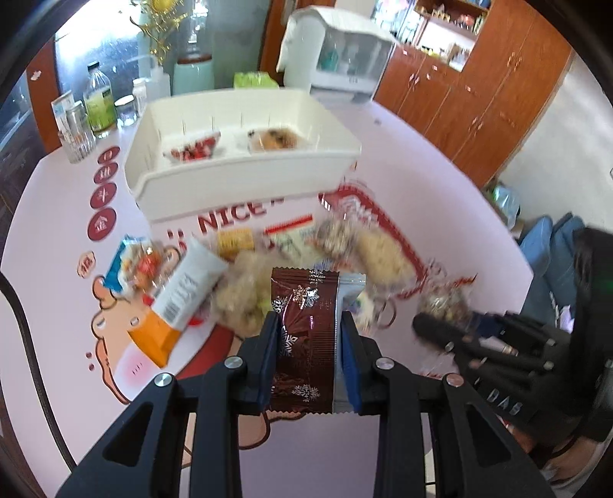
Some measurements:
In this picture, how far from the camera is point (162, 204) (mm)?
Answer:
244mm, roughly.
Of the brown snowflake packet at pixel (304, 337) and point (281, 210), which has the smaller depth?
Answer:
The brown snowflake packet at pixel (304, 337) is closer to the camera.
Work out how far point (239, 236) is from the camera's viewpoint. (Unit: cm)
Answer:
Roughly 26.5cm from the viewpoint.
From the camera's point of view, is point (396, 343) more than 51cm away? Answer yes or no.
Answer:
no
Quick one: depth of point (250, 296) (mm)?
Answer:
About 214mm.
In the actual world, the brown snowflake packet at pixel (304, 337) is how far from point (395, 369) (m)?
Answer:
Close to 0.047m.
